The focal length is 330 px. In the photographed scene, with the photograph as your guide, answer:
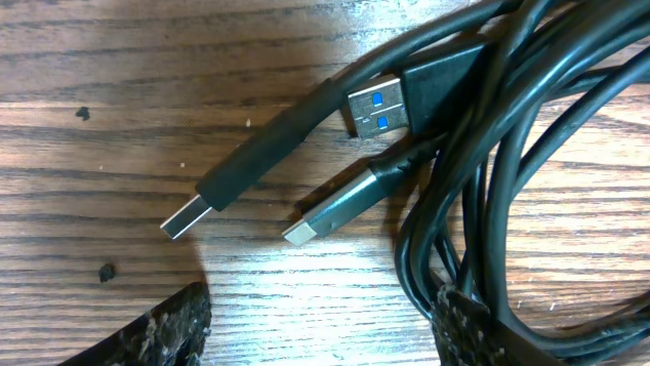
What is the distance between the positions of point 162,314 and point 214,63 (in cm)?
5.6

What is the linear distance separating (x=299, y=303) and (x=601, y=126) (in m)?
0.099

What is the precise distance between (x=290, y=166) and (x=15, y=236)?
7.2 cm

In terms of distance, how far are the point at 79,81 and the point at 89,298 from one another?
0.059 metres

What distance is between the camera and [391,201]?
92 mm

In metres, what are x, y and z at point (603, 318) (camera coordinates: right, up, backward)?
(0.099, -0.048, -0.117)

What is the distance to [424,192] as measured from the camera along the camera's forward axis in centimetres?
8.7

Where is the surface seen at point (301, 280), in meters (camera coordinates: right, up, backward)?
(-0.007, -0.029, -0.098)

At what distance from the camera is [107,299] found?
93mm

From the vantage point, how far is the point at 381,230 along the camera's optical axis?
0.095m

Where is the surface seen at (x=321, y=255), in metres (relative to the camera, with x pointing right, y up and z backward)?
(-0.001, -0.021, -0.095)

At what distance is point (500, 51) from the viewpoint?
0.070 meters

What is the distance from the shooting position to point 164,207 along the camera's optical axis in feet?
0.280

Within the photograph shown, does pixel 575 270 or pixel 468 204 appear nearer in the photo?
pixel 468 204

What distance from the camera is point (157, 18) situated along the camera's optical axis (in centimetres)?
7.0

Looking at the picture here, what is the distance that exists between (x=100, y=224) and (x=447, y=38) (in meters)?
0.097

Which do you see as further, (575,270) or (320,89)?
(575,270)

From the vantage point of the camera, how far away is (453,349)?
0.270 ft

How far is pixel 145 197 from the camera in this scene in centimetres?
8.4

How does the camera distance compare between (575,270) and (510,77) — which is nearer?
(510,77)

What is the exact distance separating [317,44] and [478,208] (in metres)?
0.054
